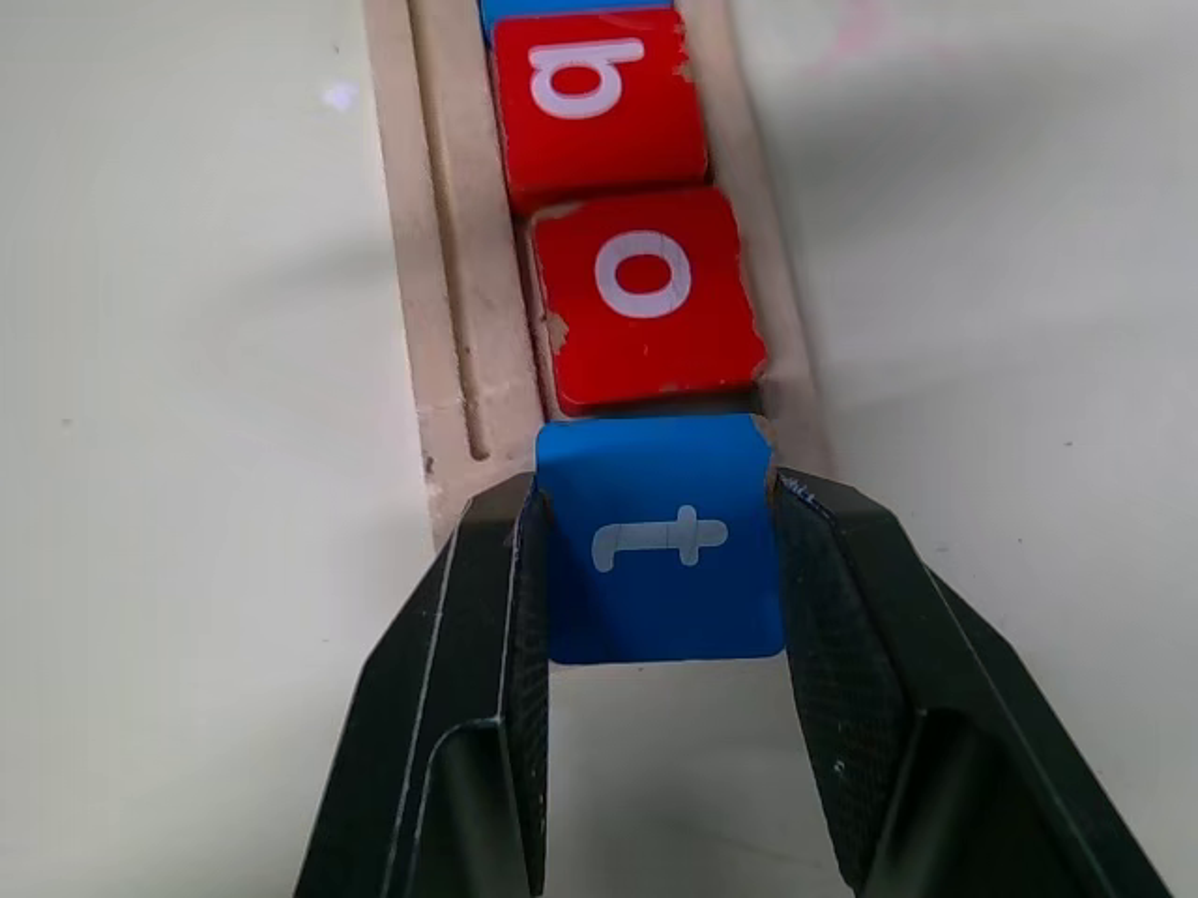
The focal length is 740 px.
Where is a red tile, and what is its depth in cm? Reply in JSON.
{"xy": [646, 304], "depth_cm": 11.3}
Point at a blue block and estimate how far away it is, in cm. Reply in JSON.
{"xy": [676, 584], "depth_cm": 9.4}
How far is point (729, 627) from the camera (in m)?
0.094
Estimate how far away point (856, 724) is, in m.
0.068
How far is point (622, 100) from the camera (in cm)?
11.9
